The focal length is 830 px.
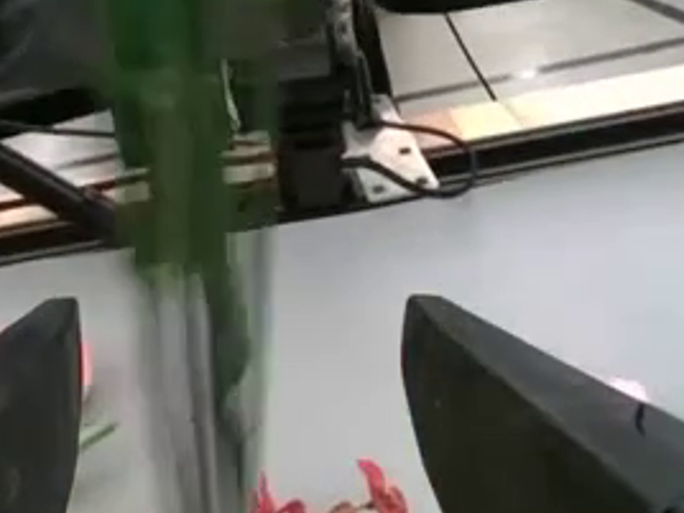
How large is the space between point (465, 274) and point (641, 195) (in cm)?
14.2

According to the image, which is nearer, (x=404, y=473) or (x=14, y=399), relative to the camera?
(x=14, y=399)

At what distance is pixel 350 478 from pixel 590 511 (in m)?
0.35

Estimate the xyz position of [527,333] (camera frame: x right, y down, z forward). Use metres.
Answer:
(0.097, 0.041, 0.486)

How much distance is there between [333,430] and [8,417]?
1.230ft

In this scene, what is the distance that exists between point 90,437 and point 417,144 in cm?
35.4

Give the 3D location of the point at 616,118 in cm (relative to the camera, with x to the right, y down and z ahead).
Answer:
(20.3, -10.6, 67.7)

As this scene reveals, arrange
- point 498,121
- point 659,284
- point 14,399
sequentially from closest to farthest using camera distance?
point 14,399, point 659,284, point 498,121

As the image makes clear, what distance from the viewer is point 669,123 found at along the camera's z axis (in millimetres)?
666

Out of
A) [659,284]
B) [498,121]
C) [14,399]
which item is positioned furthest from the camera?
[498,121]

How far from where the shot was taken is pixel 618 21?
3579 mm

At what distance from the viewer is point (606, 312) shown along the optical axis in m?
0.50

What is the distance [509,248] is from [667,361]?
4.92 inches

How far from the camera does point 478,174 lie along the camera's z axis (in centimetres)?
63.3

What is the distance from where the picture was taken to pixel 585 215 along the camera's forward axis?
0.58 metres

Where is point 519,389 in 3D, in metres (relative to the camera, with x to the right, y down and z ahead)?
(0.016, 0.012, 0.084)

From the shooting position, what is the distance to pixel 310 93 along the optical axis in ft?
1.87

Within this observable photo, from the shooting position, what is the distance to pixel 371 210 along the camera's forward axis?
0.61 m

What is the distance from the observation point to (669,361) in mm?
460

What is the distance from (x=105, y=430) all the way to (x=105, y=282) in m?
0.15

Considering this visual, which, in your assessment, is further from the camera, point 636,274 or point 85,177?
point 85,177

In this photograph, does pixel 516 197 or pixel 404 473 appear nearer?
pixel 404 473

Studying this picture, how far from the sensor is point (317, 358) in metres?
0.48
